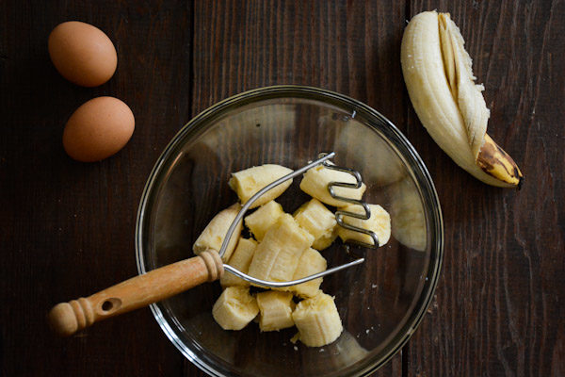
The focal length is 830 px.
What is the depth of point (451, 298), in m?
0.662
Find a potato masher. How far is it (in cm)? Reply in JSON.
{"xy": [195, 268], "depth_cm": 54.6}
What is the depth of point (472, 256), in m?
0.664
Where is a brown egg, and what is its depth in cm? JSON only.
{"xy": [98, 129], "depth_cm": 62.3}
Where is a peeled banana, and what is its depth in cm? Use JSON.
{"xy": [452, 98], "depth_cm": 64.6}
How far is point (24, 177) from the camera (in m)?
0.660
